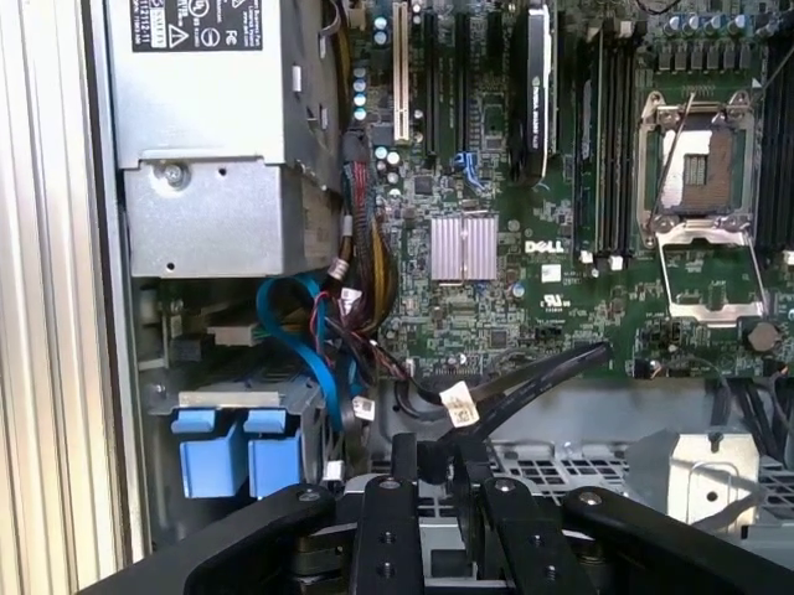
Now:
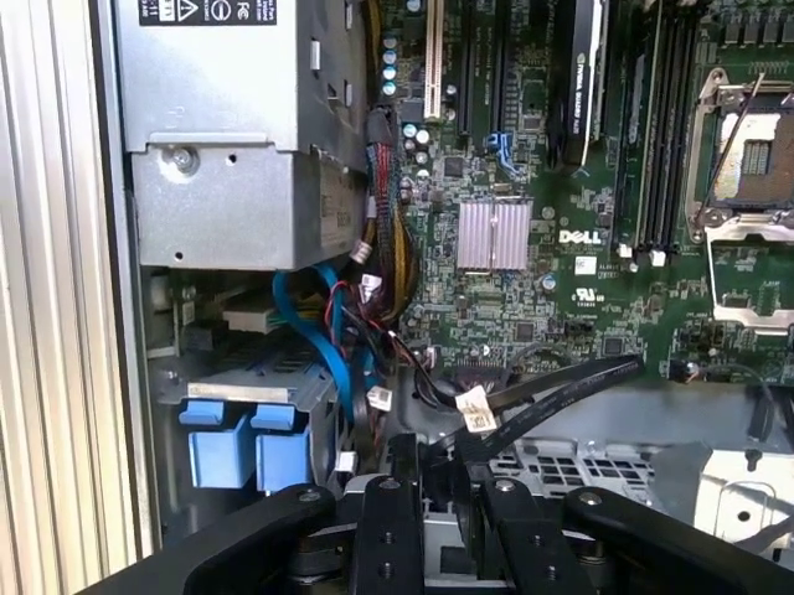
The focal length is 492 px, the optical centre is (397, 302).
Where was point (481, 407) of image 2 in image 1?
[465, 400]
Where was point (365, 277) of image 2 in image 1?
[344, 290]
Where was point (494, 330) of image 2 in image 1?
[469, 339]
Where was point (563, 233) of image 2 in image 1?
[529, 244]
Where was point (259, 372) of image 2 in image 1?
[246, 384]
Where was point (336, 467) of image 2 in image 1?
[324, 477]
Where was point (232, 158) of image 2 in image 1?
[222, 171]
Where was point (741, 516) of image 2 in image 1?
[709, 496]
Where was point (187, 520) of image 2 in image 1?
[175, 536]
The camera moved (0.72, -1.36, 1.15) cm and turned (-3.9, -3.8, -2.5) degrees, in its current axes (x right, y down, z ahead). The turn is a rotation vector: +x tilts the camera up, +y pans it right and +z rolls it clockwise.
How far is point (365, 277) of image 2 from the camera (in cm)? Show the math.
Same point in image 1: (344, 290)
Lens distortion: small
Corrected for the turn = (344, 290) rotated by (3.9, 3.8, 2.5) degrees = (378, 255)
Shift in y = 255 - 277 = -22 px
Pixels from centre = 255 - 302 = -47 px
Depth = (focal length * move down - pixels from centre * move ahead) / shift = (492 * (-1.36) - (-47) * 1.15) / (-22) = (-669.12 - (-54.05)) / (-22) = -615.07 / (-22) = 28.0 cm
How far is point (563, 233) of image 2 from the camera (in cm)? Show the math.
Same point in image 1: (529, 244)
Lens distortion: small
Corrected for the turn = (529, 244) rotated by (3.9, 3.8, 2.5) degrees = (569, 215)
Shift in y = 215 - 233 = -18 px
Pixels from centre = 215 - 302 = -87 px
Depth = (focal length * move down - pixels from centre * move ahead) / shift = (492 * (-1.36) - (-87) * 1.15) / (-18) = (-669.12 - (-100.05)) / (-18) = -569.07 / (-18) = 31.6 cm
